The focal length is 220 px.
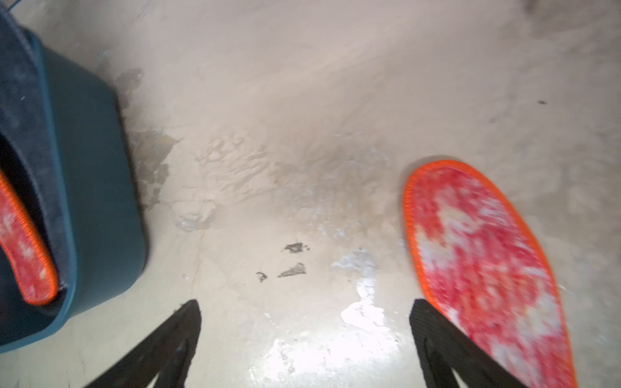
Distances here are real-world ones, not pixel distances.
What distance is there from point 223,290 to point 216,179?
0.10 metres

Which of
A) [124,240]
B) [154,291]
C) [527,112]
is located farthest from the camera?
[154,291]

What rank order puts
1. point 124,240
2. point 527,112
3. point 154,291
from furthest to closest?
point 154,291
point 124,240
point 527,112

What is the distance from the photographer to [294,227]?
7.31 inches

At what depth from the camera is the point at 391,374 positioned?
0.532ft

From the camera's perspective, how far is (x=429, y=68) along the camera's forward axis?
168 millimetres

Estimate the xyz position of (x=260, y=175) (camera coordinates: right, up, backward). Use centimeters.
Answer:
(-4.2, 1.4, -19.6)

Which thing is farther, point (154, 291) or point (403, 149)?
point (154, 291)

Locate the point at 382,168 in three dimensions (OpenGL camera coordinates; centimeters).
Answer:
(6.0, 1.7, -17.2)

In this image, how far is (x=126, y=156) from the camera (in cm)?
23.2

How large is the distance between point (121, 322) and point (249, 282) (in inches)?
6.00

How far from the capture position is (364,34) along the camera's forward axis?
0.18 meters

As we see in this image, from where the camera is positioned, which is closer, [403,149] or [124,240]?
[403,149]

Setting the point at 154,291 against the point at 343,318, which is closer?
the point at 343,318

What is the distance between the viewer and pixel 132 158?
0.23m

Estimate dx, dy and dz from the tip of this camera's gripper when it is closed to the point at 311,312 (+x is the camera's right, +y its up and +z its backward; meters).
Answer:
(0.004, -0.041, -0.083)

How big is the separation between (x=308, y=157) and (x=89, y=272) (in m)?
0.18

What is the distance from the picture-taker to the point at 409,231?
157 mm

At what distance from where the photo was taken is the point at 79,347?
0.774ft

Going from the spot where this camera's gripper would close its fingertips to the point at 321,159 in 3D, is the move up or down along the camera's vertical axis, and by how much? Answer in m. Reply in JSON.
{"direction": "up", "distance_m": 0.076}

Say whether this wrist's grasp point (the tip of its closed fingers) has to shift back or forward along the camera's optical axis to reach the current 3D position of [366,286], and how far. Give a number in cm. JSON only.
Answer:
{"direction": "forward", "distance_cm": 7.4}

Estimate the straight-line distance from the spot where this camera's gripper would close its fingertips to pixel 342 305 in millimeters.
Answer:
89

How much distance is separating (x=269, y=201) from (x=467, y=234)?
0.15m

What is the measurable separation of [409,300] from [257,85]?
211 mm

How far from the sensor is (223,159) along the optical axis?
205 millimetres

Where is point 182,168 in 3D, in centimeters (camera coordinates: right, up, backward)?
(-12.3, 2.2, -21.5)

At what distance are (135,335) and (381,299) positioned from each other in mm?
243
